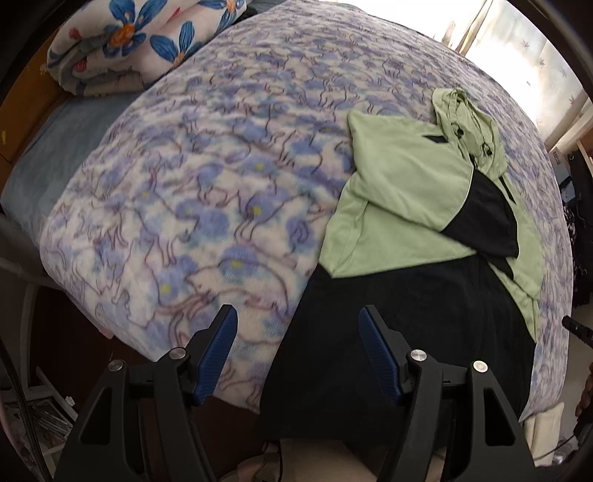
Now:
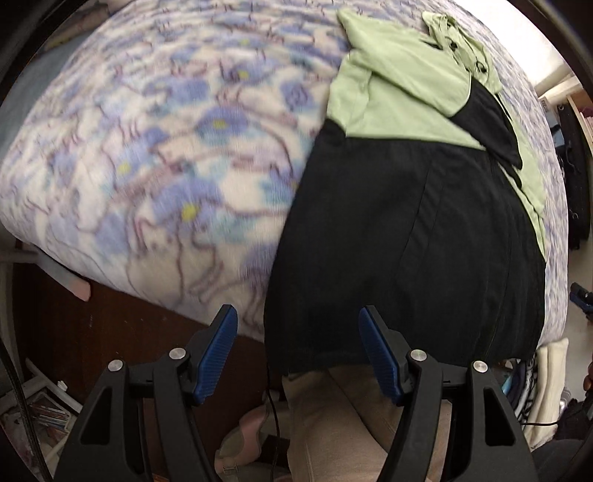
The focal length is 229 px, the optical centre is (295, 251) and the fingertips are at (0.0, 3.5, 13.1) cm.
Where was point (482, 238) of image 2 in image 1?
[448, 349]
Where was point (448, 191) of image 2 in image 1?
[420, 313]
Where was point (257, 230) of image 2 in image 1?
[259, 353]
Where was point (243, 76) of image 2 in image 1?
[257, 213]
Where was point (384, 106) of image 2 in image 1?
[373, 239]
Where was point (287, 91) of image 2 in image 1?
[292, 229]
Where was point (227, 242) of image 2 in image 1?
[239, 359]
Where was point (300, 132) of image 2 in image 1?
[298, 272]
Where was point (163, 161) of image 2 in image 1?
[195, 291]
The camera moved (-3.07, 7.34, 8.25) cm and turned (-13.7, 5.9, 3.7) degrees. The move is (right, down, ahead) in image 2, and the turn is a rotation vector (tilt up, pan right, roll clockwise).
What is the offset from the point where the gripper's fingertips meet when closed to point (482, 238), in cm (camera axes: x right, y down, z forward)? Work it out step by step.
In image 1: (448, 349)
Lens distortion: too large to triangulate
Estimated depth ≈ 20.0 cm
Right of the camera ≈ 21.8 cm
Down from the camera ≈ -1.5 cm
Offset = (right, down, depth) - fingertips = (21.8, -1.5, 20.0) - (0.0, 3.5, 13.1) = (21.8, -5.0, 6.9) cm
If I closed now, would that point be between the fingertips? no
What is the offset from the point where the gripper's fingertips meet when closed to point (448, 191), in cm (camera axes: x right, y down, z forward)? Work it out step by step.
In image 1: (420, 313)
Lens distortion: too large to triangulate
Estimated depth ≈ 20.3 cm
Right of the camera ≈ 16.7 cm
Down from the camera ≈ -6.5 cm
Offset = (right, down, depth) - fingertips = (16.7, -6.5, 20.3) - (0.0, 3.5, 13.1) = (16.7, -10.0, 7.2) cm
If I closed now, would that point be between the fingertips? no
